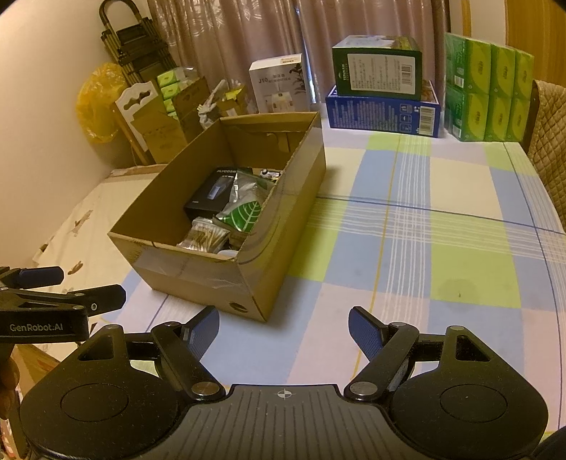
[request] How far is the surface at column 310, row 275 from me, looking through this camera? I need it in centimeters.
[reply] 36.8
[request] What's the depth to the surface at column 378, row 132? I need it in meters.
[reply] 0.610
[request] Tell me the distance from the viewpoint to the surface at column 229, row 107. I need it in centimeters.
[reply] 117.1
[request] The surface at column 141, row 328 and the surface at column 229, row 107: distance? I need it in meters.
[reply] 1.102
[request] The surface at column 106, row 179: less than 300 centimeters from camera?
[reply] Yes.
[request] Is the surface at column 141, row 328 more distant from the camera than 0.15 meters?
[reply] Yes.
